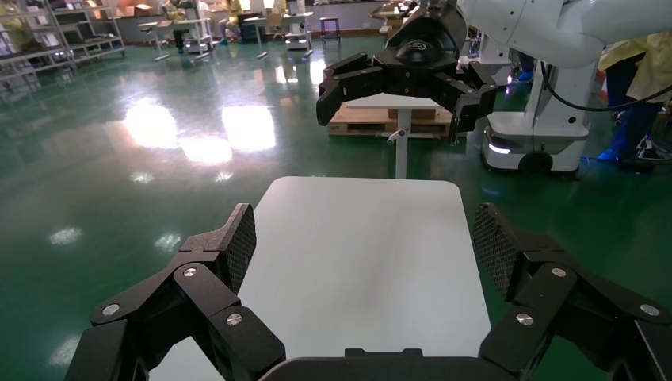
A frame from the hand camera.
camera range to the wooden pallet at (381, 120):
2.526 metres
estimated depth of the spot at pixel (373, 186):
0.993 metres
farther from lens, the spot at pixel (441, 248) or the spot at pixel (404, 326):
the spot at pixel (441, 248)
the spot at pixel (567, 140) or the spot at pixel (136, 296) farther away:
the spot at pixel (567, 140)
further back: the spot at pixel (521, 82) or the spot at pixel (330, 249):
the spot at pixel (521, 82)
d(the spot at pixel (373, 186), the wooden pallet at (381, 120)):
1.634 metres
